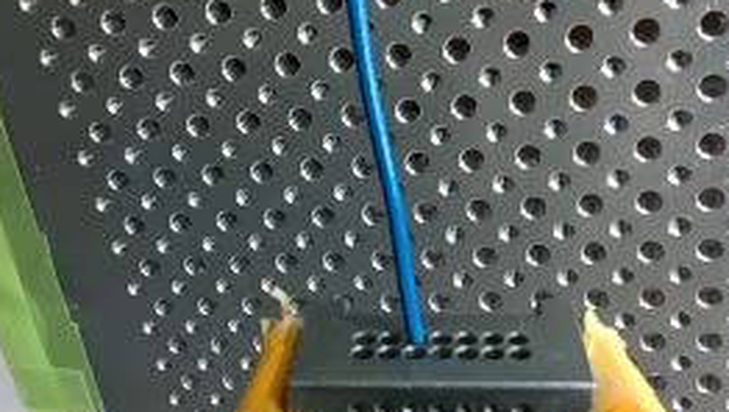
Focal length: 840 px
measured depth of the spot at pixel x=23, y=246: 365 mm
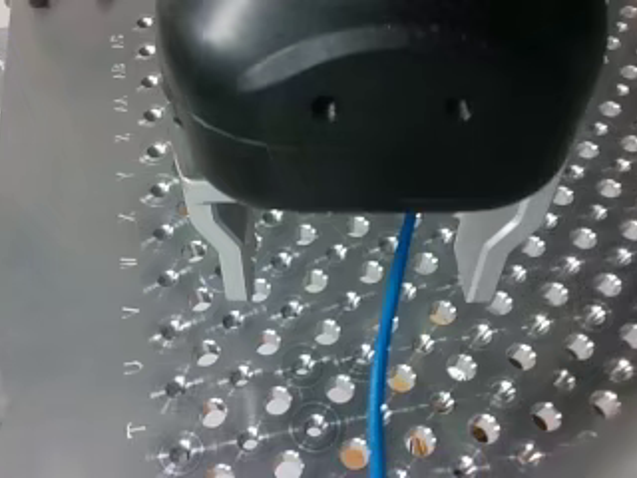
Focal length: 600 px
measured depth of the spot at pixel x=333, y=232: 223 mm
